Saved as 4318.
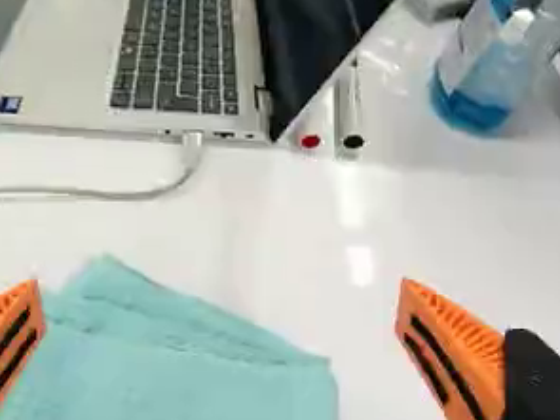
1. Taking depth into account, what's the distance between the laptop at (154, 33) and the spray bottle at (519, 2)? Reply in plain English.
About 29.2 centimeters apart.
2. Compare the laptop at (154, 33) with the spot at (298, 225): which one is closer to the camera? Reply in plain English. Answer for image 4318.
The spot at (298, 225) is nearer.
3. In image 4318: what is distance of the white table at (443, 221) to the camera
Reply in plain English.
About 36.0 centimeters.
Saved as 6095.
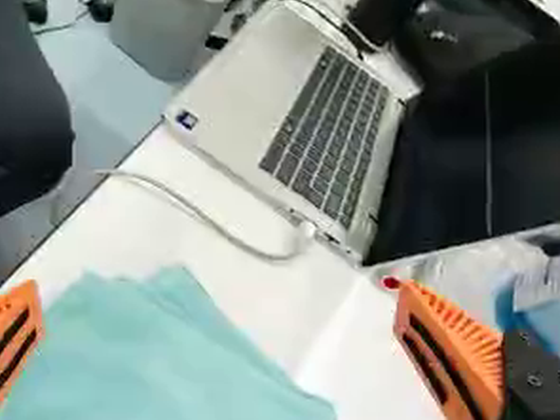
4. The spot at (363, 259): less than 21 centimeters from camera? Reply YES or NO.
NO
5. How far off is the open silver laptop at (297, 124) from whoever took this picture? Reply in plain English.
Its depth is about 47.9 centimeters.
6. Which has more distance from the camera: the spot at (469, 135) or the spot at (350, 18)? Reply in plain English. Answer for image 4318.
Probably the spot at (469, 135).
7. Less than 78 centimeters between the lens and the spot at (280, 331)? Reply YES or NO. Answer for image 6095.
YES
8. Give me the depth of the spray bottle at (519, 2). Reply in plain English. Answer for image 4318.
Approximately 35.0 centimeters.
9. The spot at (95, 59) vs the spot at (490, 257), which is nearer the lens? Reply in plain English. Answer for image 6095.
The spot at (490, 257) is nearer.
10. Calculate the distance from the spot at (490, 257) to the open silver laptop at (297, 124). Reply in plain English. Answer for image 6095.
My estimate is 27.1 centimeters.
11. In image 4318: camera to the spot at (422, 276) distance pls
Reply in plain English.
The spot at (422, 276) sits about 32.7 centimeters away.
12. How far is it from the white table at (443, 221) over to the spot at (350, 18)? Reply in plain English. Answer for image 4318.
Roughly 16.3 centimeters.
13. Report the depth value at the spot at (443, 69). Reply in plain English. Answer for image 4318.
I'd estimate 42.7 centimeters.
